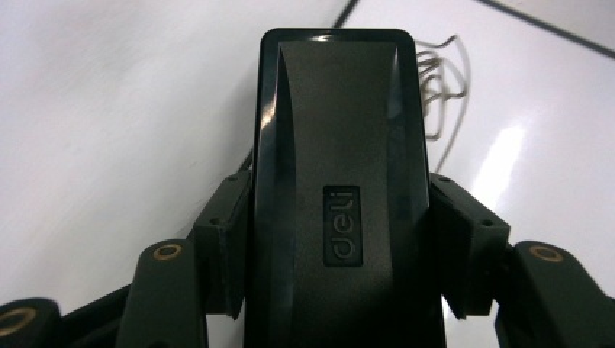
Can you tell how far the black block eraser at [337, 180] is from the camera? About 8.0 cm
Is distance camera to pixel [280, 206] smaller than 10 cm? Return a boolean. True
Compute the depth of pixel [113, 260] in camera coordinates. About 11.6 cm
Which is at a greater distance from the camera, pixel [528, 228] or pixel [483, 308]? Pixel [528, 228]
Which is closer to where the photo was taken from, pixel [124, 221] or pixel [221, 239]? Pixel [221, 239]
